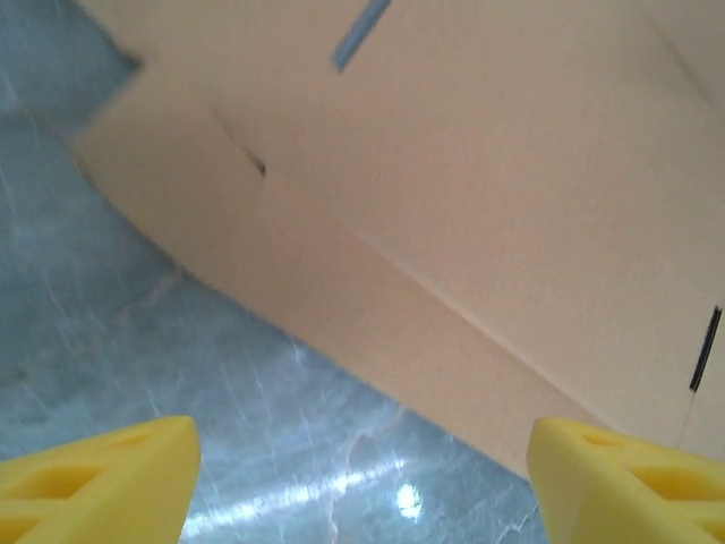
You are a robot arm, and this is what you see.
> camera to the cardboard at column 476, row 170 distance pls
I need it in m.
0.203
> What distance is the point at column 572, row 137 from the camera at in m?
0.231
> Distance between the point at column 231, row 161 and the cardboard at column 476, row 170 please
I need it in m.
0.109
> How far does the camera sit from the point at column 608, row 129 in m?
0.243
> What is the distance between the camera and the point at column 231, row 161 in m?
0.158
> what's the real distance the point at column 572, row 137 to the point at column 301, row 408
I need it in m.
0.191
